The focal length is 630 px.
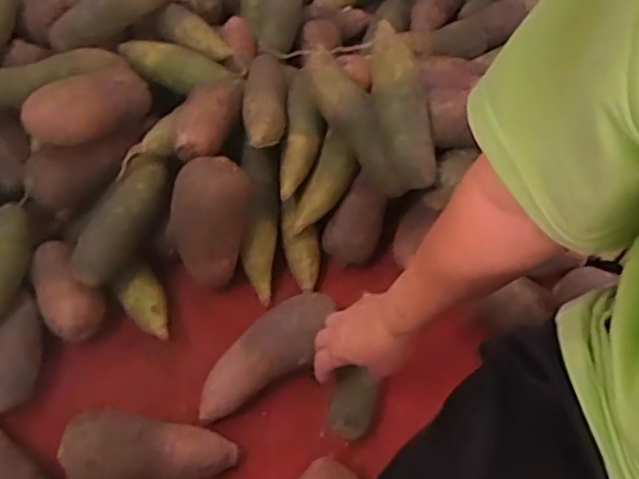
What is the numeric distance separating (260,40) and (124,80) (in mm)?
236

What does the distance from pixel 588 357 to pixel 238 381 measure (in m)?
0.429

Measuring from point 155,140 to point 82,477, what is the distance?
39.2 centimetres

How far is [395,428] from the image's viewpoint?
0.696 metres

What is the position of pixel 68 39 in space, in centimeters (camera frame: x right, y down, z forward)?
(-33.3, -26.5, 83.5)

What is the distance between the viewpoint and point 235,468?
2.163 feet

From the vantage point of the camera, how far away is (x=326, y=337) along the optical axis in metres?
0.636

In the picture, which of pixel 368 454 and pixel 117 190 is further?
pixel 117 190

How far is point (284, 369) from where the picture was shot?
701mm

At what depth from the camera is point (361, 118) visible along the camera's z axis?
2.486 ft

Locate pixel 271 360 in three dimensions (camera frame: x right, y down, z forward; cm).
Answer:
(-5.3, 13.2, 69.2)

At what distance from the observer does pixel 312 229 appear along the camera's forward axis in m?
0.776

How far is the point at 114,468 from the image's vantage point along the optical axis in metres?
0.603

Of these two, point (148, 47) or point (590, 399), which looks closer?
point (590, 399)

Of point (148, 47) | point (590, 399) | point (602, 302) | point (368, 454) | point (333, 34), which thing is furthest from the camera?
point (333, 34)

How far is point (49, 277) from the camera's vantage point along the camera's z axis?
730 mm

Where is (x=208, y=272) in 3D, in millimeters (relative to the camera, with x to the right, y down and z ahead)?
(-134, 40, 762)

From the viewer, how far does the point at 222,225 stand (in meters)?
0.735

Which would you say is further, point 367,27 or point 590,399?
point 367,27

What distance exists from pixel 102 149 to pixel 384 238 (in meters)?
0.375

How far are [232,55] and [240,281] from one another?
331 mm

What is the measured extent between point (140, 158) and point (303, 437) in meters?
0.395

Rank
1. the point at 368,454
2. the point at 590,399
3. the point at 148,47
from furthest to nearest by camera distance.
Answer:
the point at 148,47, the point at 368,454, the point at 590,399
